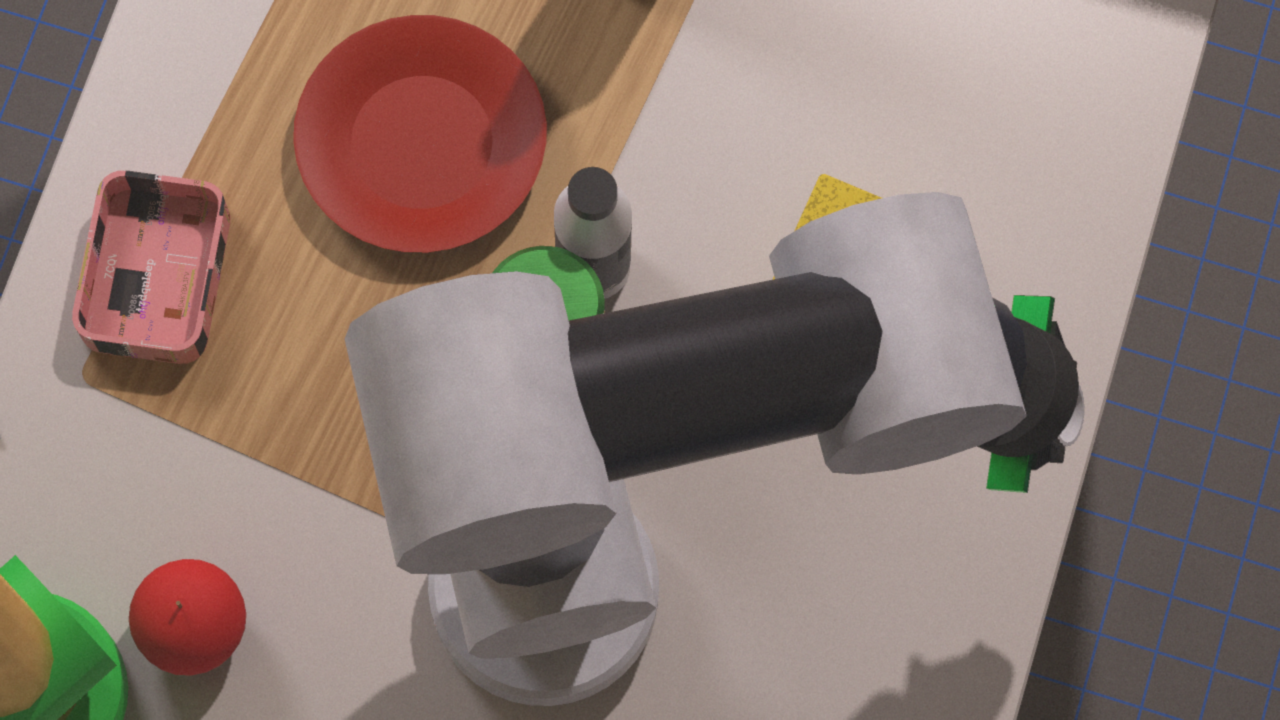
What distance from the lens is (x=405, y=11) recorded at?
1.983m

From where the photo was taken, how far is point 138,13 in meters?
1.981

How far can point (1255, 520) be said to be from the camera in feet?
9.353

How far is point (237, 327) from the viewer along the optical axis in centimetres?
192.1

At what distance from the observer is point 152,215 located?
193.8 cm

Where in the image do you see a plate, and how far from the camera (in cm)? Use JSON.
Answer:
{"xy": [420, 133], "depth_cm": 195.4}

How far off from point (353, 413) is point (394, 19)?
0.262m

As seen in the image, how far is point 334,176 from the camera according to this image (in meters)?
1.937

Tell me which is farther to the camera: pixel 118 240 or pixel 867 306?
pixel 118 240

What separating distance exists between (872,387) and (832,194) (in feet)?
1.358

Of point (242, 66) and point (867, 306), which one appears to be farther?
point (242, 66)

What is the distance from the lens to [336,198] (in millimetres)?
1928

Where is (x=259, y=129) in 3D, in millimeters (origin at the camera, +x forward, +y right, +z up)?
(1958, -248, 150)

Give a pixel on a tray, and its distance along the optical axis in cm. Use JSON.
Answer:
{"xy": [151, 267], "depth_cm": 192.8}

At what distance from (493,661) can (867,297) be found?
0.421 m

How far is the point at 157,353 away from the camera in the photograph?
189.6 cm

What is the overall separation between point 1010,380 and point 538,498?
0.284 meters

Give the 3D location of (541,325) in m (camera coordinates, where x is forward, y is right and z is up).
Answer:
(1.437, -0.047, 0.017)

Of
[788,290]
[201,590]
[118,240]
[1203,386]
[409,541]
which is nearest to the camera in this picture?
[409,541]
